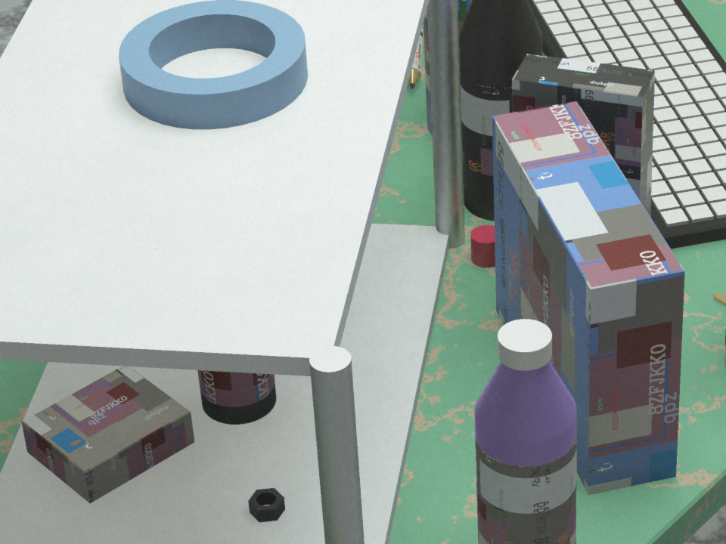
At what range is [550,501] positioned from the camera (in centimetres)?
124.1

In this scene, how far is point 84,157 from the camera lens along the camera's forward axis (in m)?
1.248

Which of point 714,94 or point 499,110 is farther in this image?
point 714,94

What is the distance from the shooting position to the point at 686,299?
1.513 metres

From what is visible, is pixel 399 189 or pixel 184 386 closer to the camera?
pixel 184 386

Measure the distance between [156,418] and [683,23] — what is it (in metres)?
0.644

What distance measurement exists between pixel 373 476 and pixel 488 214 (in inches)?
12.03

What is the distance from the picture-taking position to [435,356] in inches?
58.13

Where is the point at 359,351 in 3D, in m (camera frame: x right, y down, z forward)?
(-0.002, 0.054, 1.466)

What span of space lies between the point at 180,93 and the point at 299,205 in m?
0.112

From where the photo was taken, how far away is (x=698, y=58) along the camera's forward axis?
174.3 centimetres

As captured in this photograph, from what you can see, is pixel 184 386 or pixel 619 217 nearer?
pixel 619 217

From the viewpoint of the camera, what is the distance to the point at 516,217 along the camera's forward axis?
1403 mm

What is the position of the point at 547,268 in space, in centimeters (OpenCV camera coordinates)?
(11.5, -0.2, 134.9)

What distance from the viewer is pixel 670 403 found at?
52.24 inches

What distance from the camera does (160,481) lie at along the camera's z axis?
1.369 metres

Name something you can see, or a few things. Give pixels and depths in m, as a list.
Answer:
- nut (265, 510): 1.328 m
- cap (483, 246): 1.545 m

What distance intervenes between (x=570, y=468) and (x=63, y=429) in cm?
33.6
